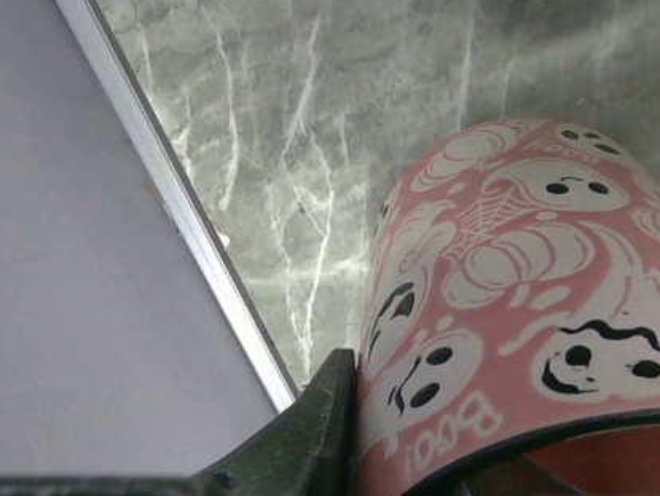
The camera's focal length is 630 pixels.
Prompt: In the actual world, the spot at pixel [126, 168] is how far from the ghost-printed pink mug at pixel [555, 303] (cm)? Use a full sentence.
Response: Going straight from the spot at pixel [126, 168] to the ghost-printed pink mug at pixel [555, 303] covers 18.0 cm.

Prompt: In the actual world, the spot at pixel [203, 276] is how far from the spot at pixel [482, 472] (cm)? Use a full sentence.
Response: Going straight from the spot at pixel [203, 276] to the spot at pixel [482, 472] covers 18.2 cm.

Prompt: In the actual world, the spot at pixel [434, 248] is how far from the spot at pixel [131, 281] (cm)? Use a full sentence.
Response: Going straight from the spot at pixel [434, 248] to the spot at pixel [131, 281] covers 14.2 cm.

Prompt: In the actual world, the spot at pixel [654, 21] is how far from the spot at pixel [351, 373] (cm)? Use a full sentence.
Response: Going straight from the spot at pixel [654, 21] to the spot at pixel [351, 373] covers 12.6 cm.

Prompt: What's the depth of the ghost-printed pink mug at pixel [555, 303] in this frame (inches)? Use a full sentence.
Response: Seen from the camera, the ghost-printed pink mug at pixel [555, 303] lies at a depth of 3.4 in.

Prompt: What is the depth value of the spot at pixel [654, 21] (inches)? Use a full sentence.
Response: In this image, the depth of the spot at pixel [654, 21] is roughly 6.3 in.

